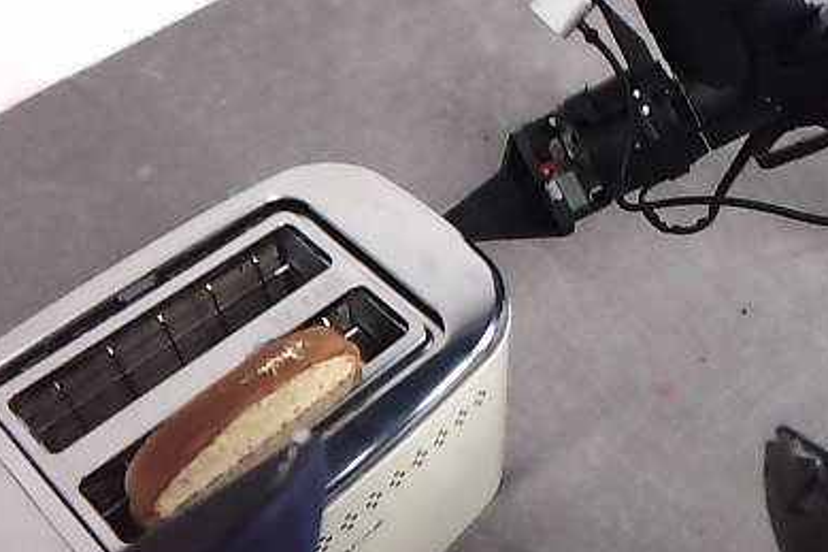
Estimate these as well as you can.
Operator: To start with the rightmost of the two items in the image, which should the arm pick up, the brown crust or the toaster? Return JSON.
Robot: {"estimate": "the brown crust"}
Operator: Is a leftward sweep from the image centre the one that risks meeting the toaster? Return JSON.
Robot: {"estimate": "yes"}
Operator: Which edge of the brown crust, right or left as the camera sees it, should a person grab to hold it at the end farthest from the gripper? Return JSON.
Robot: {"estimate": "left"}
